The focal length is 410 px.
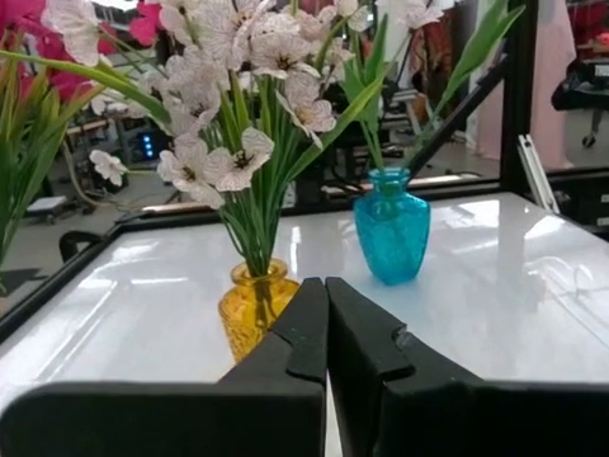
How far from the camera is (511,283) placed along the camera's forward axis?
1.478 ft

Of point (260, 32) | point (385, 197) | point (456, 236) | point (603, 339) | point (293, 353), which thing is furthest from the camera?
point (456, 236)

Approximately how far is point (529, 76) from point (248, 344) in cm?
64.9

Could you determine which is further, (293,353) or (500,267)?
(500,267)

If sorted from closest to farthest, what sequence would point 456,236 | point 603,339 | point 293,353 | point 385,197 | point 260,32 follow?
point 293,353 < point 260,32 < point 603,339 < point 385,197 < point 456,236

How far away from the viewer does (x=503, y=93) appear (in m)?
0.718

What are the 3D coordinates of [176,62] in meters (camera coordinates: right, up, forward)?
(-0.064, 0.082, 0.202)

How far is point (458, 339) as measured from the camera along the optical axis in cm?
37.4

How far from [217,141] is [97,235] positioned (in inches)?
23.01

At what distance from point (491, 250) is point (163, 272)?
0.440 m

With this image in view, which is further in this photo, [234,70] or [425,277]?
[425,277]

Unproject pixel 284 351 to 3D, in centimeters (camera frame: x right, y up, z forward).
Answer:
(-0.3, -2.0, 6.7)

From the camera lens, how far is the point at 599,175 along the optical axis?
75.0 cm

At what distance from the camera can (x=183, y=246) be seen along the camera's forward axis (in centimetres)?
65.5

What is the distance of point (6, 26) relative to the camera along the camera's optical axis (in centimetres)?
19.6

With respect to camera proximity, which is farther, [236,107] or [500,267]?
[500,267]

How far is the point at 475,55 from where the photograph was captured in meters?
0.388

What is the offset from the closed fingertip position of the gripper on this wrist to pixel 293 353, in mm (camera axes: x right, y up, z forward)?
(-7, 0, -43)

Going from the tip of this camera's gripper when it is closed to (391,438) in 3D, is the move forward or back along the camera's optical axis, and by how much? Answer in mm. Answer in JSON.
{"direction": "back", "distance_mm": 52}

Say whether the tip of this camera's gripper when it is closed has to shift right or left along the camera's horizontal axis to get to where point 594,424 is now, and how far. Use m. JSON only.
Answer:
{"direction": "right", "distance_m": 0.019}

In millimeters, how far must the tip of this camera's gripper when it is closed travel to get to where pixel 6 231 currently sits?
186

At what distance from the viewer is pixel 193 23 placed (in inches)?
8.07

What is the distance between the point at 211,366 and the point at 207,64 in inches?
10.74

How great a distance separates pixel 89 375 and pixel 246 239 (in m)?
0.221

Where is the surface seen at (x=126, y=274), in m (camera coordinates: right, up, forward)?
(-0.256, -0.067, 0.576)

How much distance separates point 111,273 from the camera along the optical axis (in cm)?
58.7

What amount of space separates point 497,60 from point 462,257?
0.395 meters
